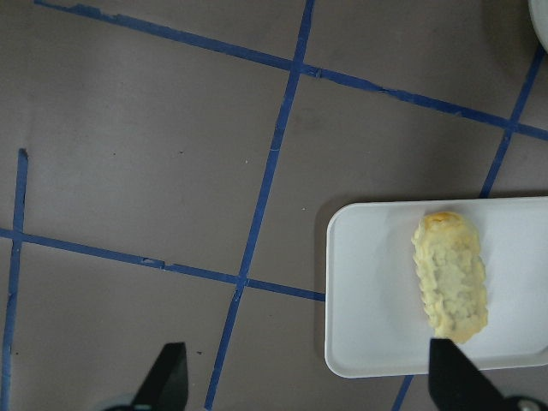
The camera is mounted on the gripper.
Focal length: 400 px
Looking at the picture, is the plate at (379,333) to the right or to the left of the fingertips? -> right
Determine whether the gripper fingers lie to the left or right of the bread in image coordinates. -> left
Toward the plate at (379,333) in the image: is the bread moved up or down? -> down
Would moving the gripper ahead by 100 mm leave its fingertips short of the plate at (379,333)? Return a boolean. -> true
